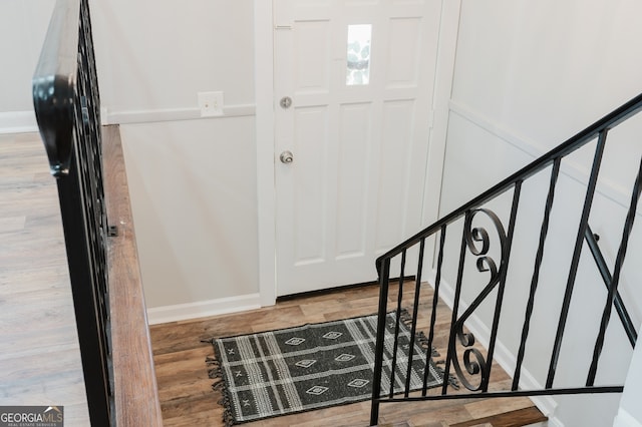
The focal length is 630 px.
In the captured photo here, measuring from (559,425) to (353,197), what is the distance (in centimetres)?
169

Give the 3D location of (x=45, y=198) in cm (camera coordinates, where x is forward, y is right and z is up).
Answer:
(247, -107, 6)

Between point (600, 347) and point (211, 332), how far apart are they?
251cm

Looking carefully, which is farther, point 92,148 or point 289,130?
point 289,130

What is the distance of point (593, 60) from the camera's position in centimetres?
262

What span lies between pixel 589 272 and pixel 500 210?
2.36 feet

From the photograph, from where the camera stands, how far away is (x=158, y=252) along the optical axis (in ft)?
11.9

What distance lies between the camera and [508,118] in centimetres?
323

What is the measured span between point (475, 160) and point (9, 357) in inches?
104

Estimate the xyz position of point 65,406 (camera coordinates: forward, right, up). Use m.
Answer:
(1.49, -0.60, -0.45)

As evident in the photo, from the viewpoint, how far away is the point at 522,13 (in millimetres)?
3059

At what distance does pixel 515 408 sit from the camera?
317cm

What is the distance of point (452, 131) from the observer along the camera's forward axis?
12.5ft

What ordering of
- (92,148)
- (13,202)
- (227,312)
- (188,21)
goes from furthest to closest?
(227,312), (188,21), (13,202), (92,148)

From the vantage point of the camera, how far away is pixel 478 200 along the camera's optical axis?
188 centimetres

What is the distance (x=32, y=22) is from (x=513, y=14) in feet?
7.55

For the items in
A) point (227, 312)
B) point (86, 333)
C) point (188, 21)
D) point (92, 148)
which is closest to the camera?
point (86, 333)

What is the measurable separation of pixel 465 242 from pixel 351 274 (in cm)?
215

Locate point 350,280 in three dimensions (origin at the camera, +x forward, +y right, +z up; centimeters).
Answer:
(412, 19, -43)

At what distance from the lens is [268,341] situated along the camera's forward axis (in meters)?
3.66

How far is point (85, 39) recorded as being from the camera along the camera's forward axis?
1.96m

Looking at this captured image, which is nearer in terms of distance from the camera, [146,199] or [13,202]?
[13,202]

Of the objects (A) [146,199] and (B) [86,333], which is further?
(A) [146,199]
